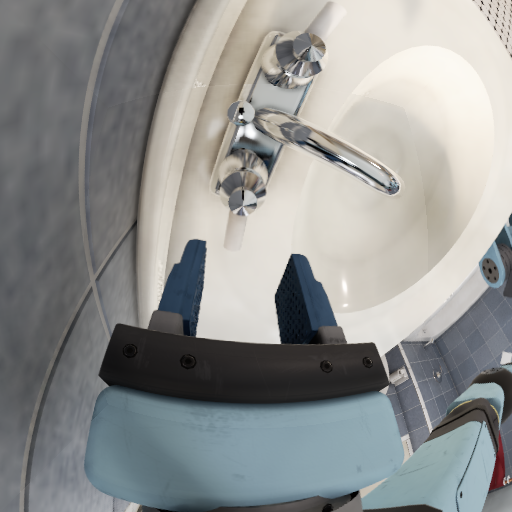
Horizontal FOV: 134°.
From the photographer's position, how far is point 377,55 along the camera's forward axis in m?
0.12

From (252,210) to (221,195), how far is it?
26mm

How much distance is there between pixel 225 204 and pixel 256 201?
2.6 cm

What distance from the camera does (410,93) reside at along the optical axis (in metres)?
0.20

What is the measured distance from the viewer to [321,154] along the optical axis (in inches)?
4.78

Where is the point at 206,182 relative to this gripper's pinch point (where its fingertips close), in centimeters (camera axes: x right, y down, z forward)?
(-3.9, -7.9, 6.4)

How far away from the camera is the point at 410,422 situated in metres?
1.10

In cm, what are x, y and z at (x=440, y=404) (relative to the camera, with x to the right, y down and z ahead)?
(162.4, 130.7, 111.5)

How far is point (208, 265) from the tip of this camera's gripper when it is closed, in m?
0.14

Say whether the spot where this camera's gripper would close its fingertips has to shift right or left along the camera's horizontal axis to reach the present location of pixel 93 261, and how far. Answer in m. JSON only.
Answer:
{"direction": "left", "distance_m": 0.080}

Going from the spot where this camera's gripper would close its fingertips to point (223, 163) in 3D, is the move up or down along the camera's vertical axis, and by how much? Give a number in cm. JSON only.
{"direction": "up", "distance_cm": 8.5}

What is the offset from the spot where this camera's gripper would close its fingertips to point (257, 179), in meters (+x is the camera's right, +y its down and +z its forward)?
(0.008, -0.059, 0.007)

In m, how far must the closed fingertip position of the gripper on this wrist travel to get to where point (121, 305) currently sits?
0.12

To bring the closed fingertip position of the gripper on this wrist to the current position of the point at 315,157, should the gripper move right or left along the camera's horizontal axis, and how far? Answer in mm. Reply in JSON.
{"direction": "right", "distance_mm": 45}

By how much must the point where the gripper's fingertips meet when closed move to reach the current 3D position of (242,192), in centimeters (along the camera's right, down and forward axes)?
(-0.1, -4.7, -0.4)

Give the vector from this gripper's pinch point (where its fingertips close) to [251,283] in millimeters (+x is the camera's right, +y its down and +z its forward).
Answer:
(1, 27, 156)

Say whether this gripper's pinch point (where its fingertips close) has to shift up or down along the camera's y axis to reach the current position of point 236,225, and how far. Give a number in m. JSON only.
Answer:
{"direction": "up", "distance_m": 0.031}

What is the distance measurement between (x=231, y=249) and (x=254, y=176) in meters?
0.06

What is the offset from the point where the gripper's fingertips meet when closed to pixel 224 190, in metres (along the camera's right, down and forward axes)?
(-0.014, -0.053, 0.008)

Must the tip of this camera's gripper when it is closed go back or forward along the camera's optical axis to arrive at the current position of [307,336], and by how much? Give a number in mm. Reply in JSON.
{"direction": "back", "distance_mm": 45}
